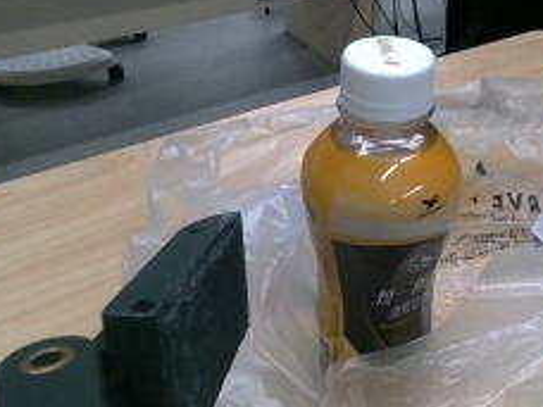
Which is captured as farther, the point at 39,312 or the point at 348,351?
the point at 39,312

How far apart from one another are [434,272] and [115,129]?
1.555m

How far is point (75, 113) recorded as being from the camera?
5.682ft

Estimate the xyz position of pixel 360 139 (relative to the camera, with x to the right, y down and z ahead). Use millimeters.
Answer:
(29, -21, 165)

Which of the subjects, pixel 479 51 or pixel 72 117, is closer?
pixel 479 51

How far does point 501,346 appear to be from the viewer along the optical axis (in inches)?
6.21

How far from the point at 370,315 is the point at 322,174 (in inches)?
2.48

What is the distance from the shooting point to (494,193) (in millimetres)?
321

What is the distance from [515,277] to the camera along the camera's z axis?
0.547 feet

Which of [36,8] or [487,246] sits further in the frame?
[36,8]

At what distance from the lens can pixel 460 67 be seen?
20.37 inches

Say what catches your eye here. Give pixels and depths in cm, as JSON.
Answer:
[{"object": "bottle", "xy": [379, 203], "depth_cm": 16.4}]

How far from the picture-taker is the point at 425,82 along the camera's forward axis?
5.98 inches

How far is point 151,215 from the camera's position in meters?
0.221

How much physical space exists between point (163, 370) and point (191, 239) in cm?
2.7

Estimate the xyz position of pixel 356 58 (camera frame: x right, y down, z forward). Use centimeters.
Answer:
(2.6, -4.4, 15.6)

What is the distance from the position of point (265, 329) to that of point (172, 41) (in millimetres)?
2080

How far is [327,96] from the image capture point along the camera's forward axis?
19.04 inches
